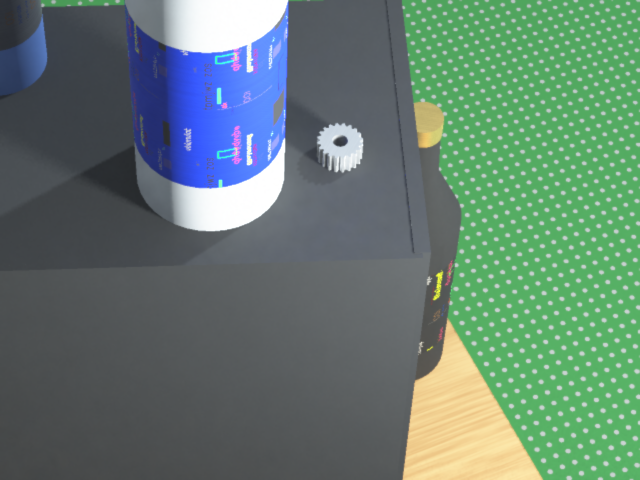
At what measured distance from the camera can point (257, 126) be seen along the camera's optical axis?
1113mm

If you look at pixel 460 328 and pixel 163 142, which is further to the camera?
pixel 460 328

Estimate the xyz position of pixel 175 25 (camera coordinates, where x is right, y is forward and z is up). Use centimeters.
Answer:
(-7.5, 103.6, 11.1)

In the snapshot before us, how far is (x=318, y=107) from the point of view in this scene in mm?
1232

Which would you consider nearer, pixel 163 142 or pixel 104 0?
pixel 163 142

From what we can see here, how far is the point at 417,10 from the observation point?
3.220 metres

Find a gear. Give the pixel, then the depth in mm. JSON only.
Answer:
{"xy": [339, 147], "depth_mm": 1196}

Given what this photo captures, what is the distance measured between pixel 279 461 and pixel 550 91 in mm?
1864

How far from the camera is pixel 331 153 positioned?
119.3cm

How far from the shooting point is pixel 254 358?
1.240m

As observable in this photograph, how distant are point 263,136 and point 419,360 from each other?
0.579m

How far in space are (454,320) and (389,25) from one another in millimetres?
1611

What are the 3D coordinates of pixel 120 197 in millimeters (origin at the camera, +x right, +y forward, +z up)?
(-118, 1186, 25)

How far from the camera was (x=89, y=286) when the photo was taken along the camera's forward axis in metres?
1.168

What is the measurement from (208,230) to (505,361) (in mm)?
1688

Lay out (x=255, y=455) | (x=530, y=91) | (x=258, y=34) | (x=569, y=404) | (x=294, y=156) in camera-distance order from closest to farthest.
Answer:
1. (x=258, y=34)
2. (x=294, y=156)
3. (x=255, y=455)
4. (x=569, y=404)
5. (x=530, y=91)

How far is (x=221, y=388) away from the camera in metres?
1.265

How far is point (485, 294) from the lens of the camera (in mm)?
2888
